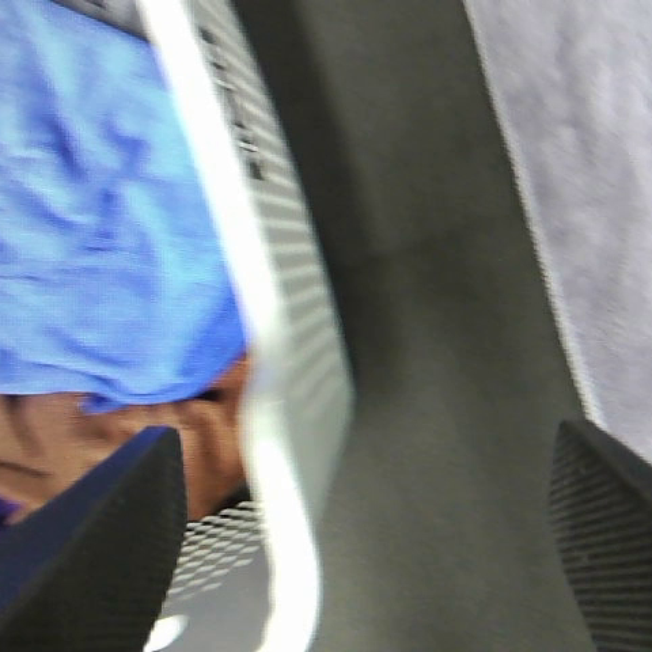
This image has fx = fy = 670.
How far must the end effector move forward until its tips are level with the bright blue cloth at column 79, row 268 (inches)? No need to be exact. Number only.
8
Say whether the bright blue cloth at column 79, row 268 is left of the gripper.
yep
